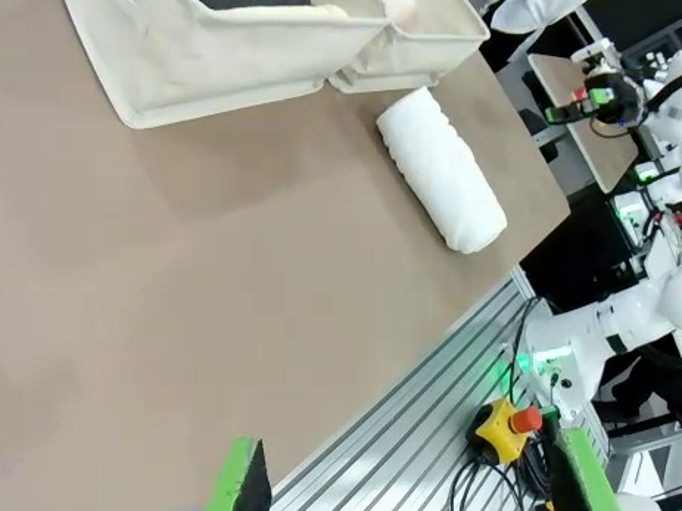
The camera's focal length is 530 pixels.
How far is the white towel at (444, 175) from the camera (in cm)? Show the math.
True size ≈ 20.5 cm
Endpoints: (398, 102), (488, 243)
Size in pixels = √((488 − 398)² + (243 − 102)²) = 167 px
Depth = focal length × true size ÷ size in pixels = 530 × 20.5 ÷ 167 = 65.1 cm
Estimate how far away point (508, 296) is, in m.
1.064
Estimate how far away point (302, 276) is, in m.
0.490
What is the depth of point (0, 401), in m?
0.262
